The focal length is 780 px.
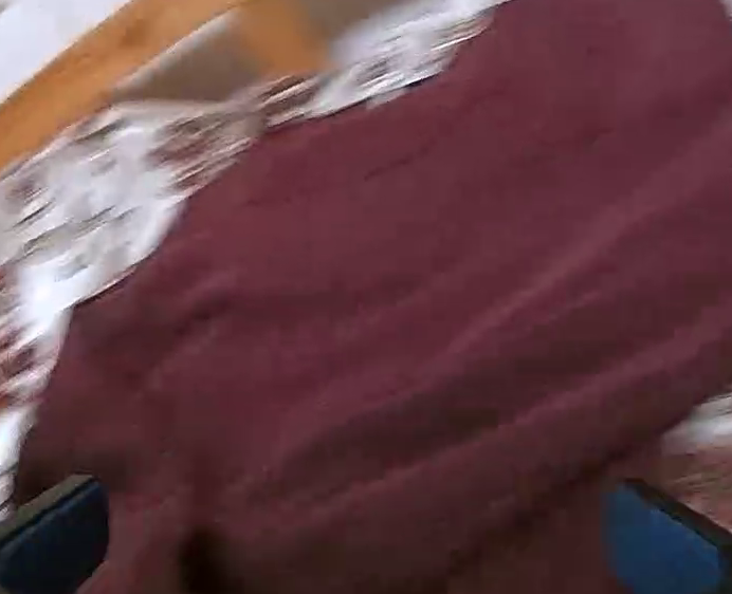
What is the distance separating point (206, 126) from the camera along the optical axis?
2.099 ft

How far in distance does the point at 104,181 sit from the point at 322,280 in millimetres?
338

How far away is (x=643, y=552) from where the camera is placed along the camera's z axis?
4.46 inches

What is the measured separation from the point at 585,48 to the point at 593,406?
18.6 centimetres

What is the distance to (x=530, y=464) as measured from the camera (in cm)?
21.8

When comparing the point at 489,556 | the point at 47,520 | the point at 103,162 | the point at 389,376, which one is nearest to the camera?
the point at 47,520

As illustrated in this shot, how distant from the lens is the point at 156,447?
0.362m

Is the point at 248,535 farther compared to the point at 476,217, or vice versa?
the point at 476,217

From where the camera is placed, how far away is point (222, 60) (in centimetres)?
65.3

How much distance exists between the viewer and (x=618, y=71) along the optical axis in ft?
1.016

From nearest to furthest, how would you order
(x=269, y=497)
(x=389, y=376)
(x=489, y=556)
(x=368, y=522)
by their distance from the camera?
(x=489, y=556) → (x=368, y=522) → (x=269, y=497) → (x=389, y=376)

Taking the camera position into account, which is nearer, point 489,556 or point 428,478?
point 489,556

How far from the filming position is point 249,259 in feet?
1.359

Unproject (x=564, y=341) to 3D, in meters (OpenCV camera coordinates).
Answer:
(0.065, 0.015, 0.252)

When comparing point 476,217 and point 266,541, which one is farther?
point 476,217

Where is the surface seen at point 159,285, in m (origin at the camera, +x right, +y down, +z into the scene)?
(-0.121, -0.006, 0.449)

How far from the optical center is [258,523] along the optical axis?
256mm

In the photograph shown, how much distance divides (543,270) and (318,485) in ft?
0.373

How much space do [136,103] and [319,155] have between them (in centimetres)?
30.8

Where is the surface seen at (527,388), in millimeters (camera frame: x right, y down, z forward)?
(52, 29, 246)

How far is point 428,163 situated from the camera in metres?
0.379

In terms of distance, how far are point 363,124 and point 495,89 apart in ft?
0.311

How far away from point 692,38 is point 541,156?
0.276ft
